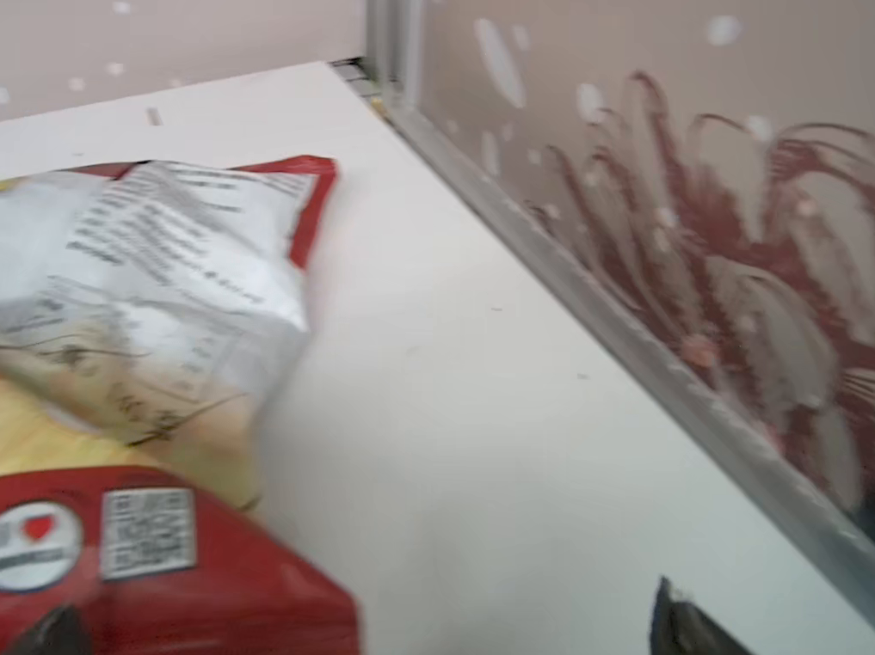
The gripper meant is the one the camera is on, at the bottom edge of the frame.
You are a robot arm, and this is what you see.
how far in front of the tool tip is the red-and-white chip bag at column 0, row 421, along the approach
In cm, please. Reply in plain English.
Ignoring sideways offset, the red-and-white chip bag at column 0, row 421 is ahead of the fingertips along the approach axis by 3.1 centimeters.

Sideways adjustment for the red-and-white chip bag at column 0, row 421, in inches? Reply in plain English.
The horizontal offset in the image from the tool tip to the red-and-white chip bag at column 0, row 421 is 3.0 inches left.

